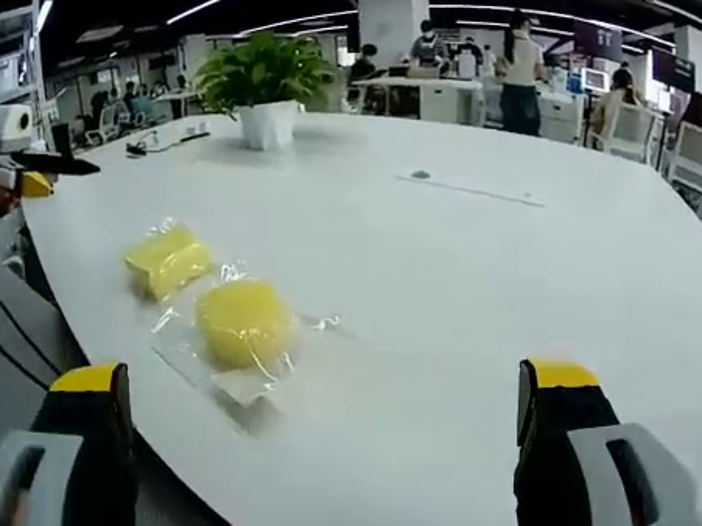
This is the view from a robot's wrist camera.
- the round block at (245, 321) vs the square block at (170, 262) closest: round block
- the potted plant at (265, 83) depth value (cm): 70.2
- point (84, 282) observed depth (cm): 34.7
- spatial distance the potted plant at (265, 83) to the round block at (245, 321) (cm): 67.8
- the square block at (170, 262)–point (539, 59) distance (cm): 289.3
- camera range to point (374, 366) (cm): 26.2
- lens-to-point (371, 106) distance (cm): 388.3
